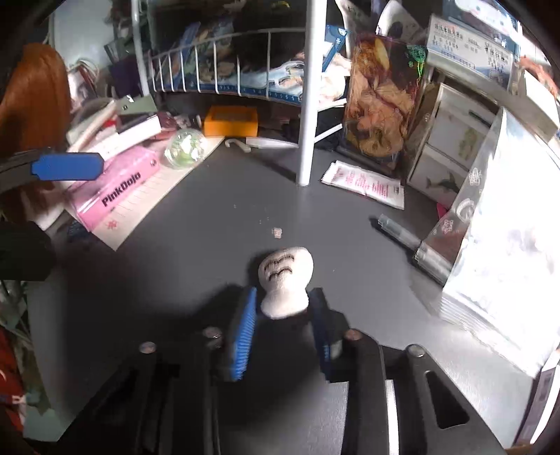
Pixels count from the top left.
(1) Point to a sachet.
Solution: (364, 184)
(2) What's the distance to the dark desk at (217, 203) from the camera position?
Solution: I'd estimate 7.4 inches.
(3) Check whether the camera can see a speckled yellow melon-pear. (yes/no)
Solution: No
